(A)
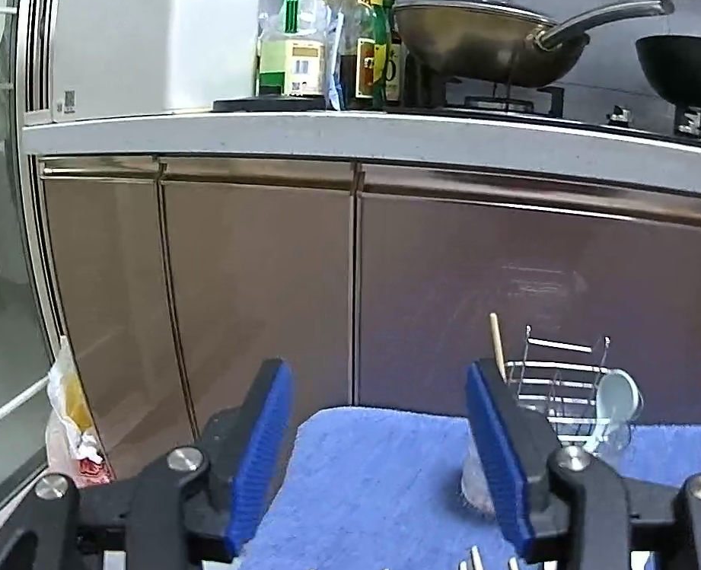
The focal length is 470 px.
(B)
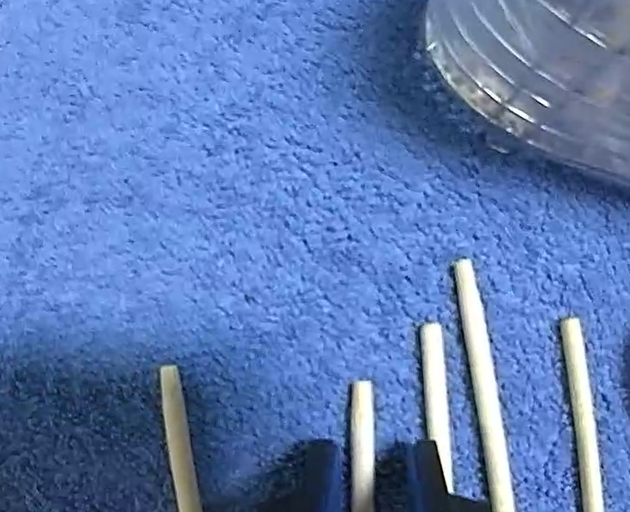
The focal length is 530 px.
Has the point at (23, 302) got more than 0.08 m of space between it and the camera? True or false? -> true
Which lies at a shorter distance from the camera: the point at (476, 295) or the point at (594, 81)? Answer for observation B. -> the point at (594, 81)
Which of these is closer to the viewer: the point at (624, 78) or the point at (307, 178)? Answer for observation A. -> the point at (307, 178)
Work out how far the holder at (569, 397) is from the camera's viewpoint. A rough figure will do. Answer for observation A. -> 0.49 m
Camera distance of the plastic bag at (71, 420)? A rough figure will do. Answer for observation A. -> 0.79 m
